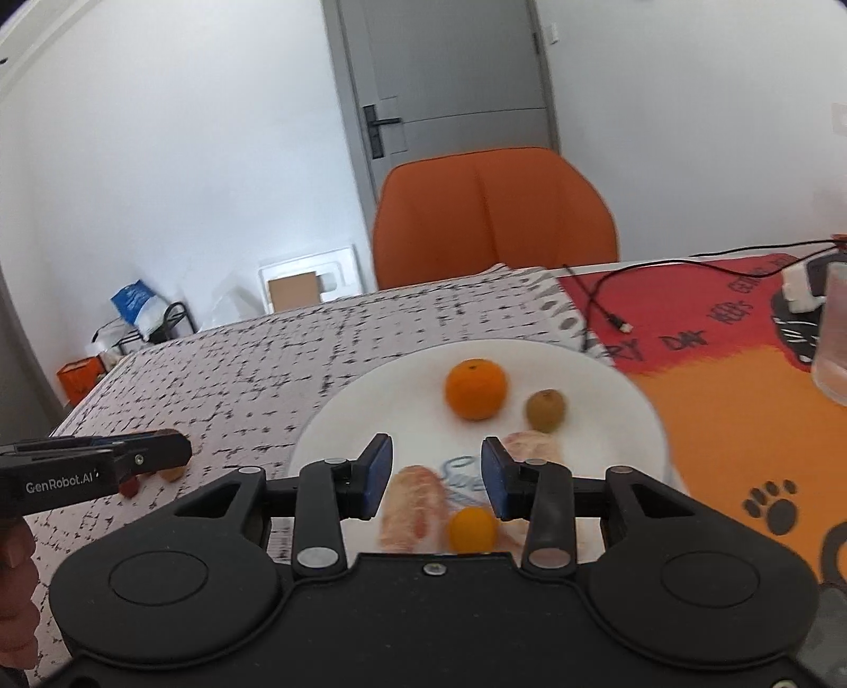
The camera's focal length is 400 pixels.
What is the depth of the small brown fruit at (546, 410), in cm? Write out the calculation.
Actual size ≈ 2.6 cm
Edges: (525, 406), (565, 414)
Apparent size = √((565 - 525)² + (414 - 406)²) = 41 px
Distance = focal length · actual size / apparent size = 400 · 2.6 / 41 = 25.4 cm
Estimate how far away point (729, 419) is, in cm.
22.4
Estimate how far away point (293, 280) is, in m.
1.666
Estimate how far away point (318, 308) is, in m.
0.512
